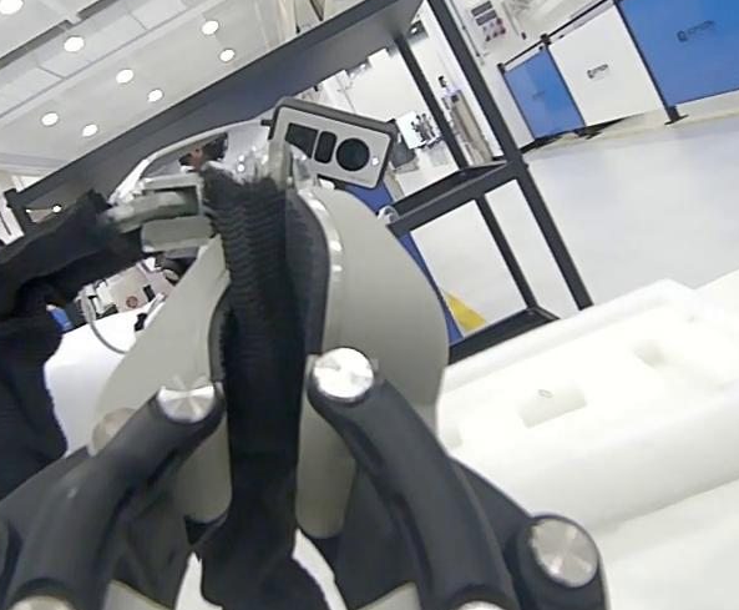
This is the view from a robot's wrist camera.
The depth offset of the surface at x=60, y=61 relative to the surface at x=618, y=24 is 204 cm.
From the lens, the surface at x=637, y=484 is about 37 cm away.
The distance from the camera to the surface at x=257, y=343 is 11 cm.
For the surface at x=603, y=351 versus the surface at x=0, y=5, the deeper object is the surface at x=0, y=5.
